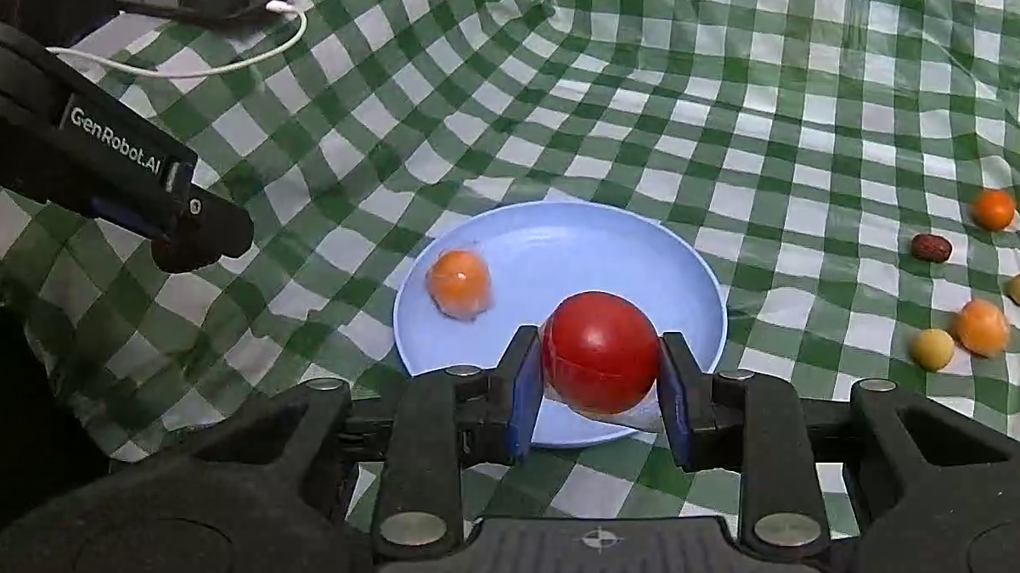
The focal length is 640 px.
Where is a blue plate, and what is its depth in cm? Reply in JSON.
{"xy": [543, 254], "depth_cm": 42.9}
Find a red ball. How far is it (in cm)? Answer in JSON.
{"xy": [600, 349], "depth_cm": 12.6}
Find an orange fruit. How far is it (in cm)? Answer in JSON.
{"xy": [982, 326], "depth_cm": 35.6}
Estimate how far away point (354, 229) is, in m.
0.427
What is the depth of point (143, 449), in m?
0.253
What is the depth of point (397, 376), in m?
0.337
